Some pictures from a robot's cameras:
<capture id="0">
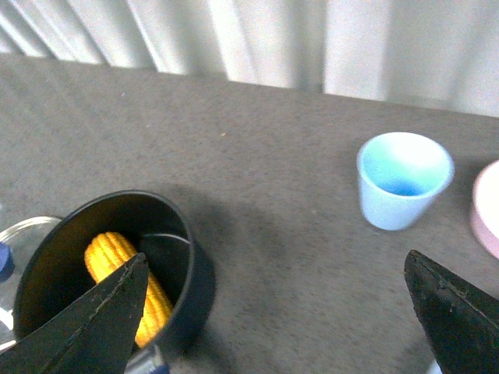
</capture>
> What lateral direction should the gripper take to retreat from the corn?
right
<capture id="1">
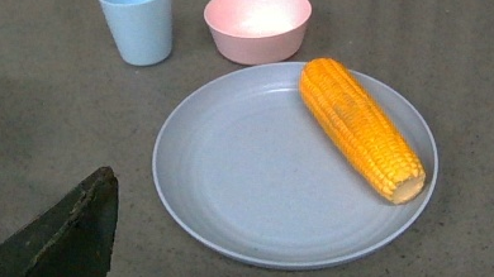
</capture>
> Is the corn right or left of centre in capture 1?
right
